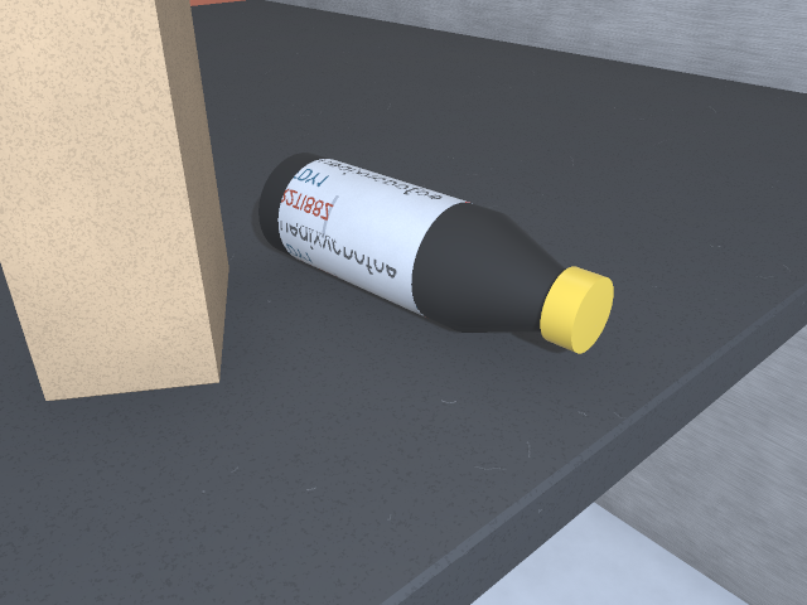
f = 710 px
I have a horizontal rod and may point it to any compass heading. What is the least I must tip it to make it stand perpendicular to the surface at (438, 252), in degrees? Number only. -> 36
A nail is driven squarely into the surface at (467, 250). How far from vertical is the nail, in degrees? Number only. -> 47
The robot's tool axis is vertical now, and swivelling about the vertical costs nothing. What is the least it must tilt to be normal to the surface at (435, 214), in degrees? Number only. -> 21
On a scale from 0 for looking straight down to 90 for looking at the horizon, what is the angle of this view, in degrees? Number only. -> 60
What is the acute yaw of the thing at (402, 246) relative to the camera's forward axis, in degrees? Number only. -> 47
